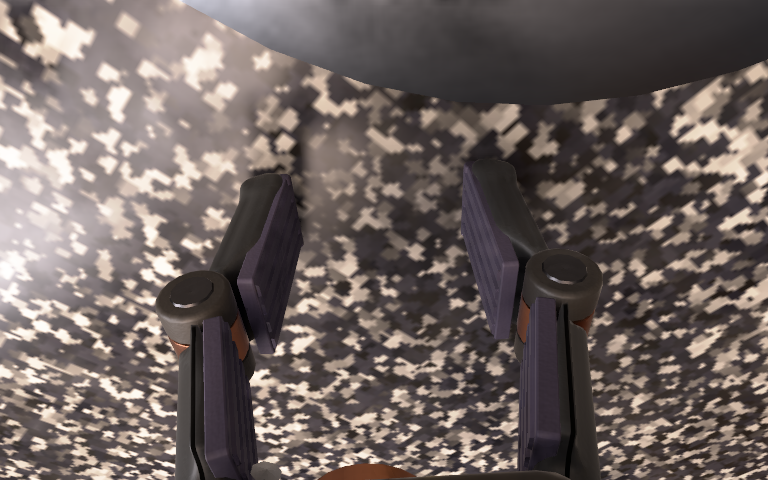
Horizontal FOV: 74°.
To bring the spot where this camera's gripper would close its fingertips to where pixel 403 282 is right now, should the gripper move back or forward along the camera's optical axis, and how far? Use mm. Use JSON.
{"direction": "forward", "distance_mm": 30}

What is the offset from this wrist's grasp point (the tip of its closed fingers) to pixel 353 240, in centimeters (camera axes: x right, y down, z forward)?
(-0.8, 0.3, 1.9)

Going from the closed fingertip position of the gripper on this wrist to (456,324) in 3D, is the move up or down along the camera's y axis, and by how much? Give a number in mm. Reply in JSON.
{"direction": "down", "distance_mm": 33}

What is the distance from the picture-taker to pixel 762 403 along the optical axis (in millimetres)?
216

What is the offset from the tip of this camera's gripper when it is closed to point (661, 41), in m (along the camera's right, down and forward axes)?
(0.034, -0.021, -0.076)

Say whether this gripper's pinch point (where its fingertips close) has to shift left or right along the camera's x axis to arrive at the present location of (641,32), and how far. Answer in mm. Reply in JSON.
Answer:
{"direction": "right", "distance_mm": 31}

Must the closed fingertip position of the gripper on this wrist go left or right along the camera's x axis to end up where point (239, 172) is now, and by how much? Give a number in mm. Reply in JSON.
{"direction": "left", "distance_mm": 39}

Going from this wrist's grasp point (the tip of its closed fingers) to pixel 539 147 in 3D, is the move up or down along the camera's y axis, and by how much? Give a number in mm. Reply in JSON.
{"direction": "up", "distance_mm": 22}

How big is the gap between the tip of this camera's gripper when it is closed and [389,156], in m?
0.020

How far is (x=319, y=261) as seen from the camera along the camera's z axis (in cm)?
16.0

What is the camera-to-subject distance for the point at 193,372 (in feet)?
0.287

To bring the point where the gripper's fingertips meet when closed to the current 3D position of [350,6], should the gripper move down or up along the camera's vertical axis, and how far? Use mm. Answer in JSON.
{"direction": "up", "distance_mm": 23}

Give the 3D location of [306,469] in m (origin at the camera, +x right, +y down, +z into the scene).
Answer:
(-0.037, 0.108, 0.239)

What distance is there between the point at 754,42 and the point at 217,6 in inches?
2.55

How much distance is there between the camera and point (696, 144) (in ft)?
0.454

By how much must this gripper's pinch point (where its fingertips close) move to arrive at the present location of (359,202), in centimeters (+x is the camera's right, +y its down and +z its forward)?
(-0.6, -0.8, 1.0)

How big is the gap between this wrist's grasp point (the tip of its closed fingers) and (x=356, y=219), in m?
0.016

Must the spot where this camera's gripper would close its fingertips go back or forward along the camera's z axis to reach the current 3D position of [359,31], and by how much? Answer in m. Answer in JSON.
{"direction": "back", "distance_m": 0.077}
